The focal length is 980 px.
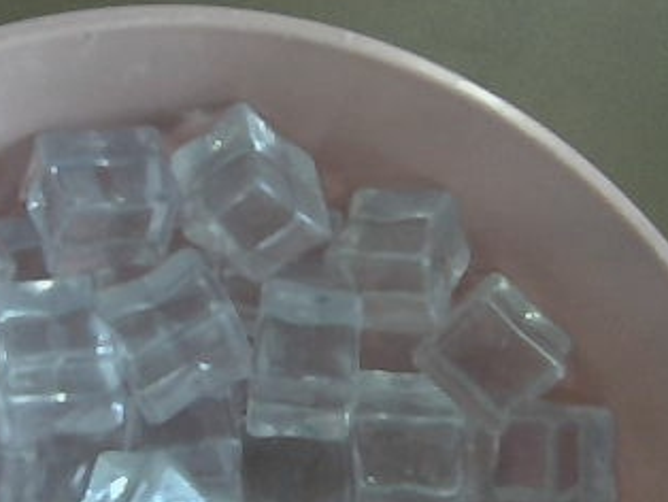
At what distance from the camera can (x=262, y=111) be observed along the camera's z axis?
178mm

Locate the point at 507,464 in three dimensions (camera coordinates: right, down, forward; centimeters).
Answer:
(3.4, 4.2, 19.7)

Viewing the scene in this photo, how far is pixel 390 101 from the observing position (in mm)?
172

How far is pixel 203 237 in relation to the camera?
7.17 inches

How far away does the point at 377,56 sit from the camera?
0.537ft

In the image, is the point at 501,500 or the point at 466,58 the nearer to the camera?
the point at 501,500

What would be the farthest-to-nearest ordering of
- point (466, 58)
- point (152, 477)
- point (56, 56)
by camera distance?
point (466, 58) → point (152, 477) → point (56, 56)

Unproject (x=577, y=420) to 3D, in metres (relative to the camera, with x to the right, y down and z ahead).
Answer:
(0.048, 0.033, 0.199)

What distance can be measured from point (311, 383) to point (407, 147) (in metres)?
0.048

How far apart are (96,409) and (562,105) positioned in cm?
17.8

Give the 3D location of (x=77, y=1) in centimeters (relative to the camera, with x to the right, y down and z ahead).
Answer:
(-6.8, -6.7, 25.8)

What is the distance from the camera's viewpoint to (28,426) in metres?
0.173

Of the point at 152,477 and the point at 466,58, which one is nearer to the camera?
the point at 152,477

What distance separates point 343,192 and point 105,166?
47mm

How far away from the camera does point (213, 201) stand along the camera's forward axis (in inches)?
7.09

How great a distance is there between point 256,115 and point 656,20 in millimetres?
183

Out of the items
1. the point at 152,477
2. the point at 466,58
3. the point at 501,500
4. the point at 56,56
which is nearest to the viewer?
the point at 56,56

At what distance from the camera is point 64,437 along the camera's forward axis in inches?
6.90

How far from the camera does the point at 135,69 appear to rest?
6.39 inches

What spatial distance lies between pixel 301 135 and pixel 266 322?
0.036m

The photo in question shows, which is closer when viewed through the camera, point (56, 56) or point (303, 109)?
point (56, 56)

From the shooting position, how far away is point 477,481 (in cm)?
19.7
